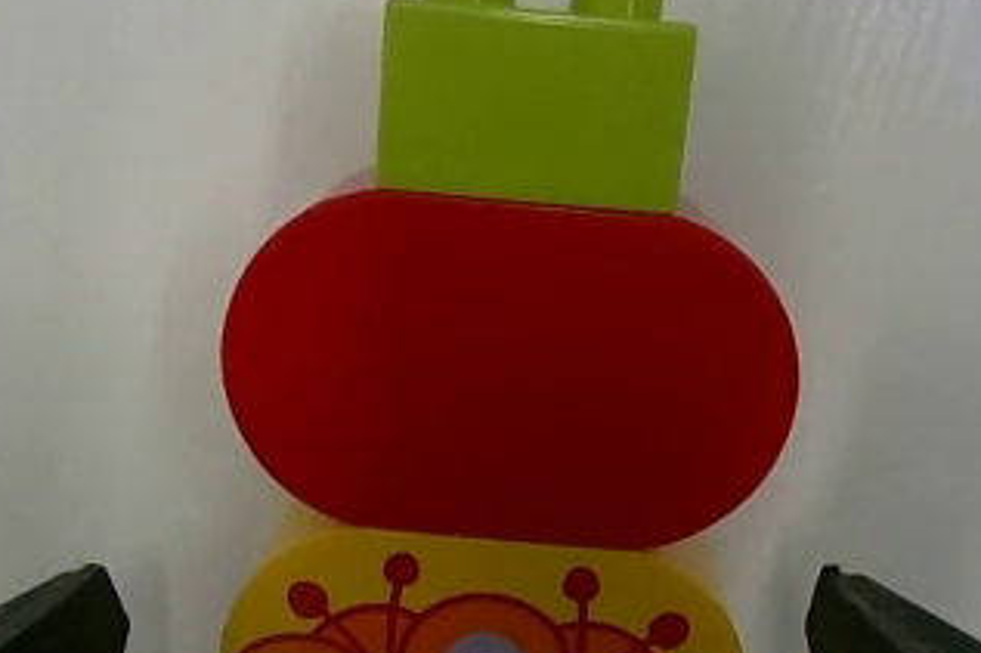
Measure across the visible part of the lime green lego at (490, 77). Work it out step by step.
Real size ≈ 3.0 cm
Edge pixels: (383, 68), (688, 96)
Size in the image = sqrt((688 - 383)^2 + (96 - 68)^2) = 306 px
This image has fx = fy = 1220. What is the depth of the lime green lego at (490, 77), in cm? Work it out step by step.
Distance from the camera = focal length * real size / size in the image = 1220 * 3.0 / 306 = 12.0 cm
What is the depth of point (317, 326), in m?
0.128
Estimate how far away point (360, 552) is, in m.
0.136
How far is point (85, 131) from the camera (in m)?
0.152
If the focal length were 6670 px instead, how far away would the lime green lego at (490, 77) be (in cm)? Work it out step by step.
Distance from the camera = focal length * real size / size in the image = 6670 * 3.0 / 306 = 65.4 cm
